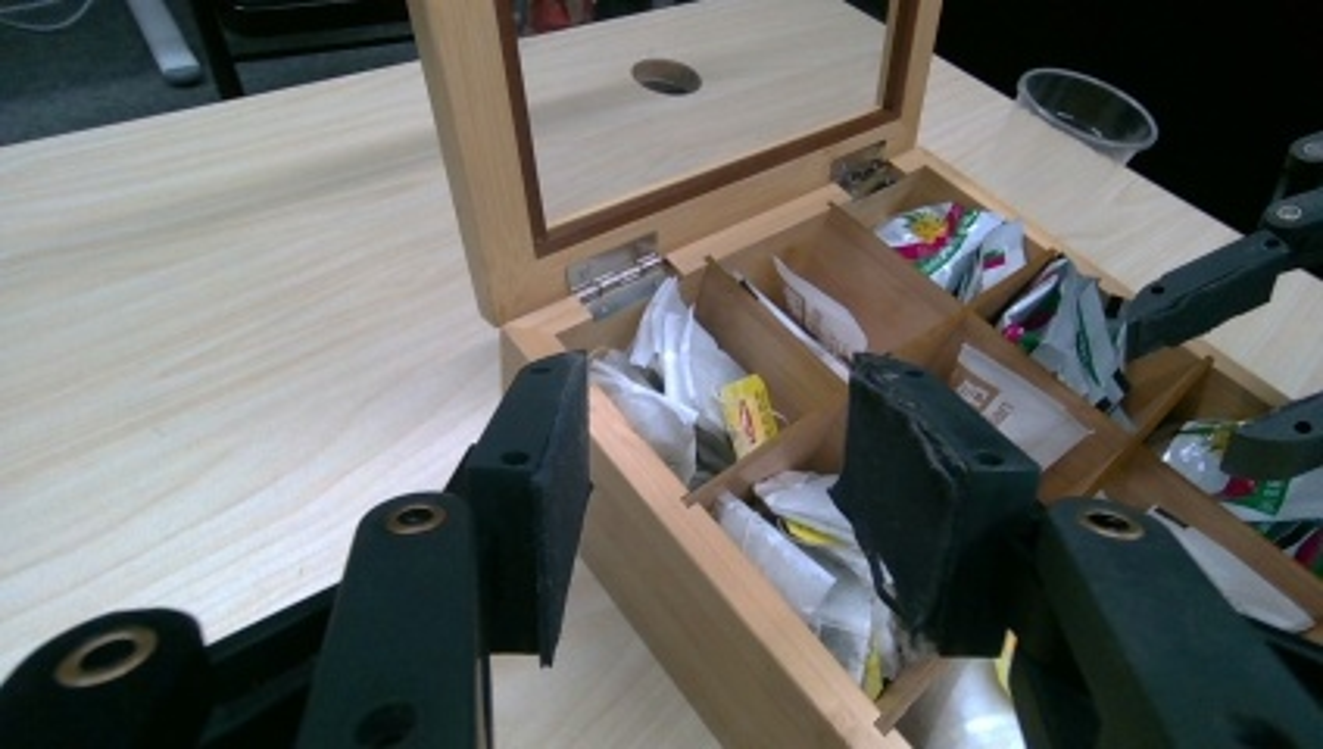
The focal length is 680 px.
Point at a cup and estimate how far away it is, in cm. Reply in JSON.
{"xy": [1087, 110], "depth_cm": 35.4}
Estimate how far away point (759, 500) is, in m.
0.207
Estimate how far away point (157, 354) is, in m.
0.268
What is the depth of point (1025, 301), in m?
0.259
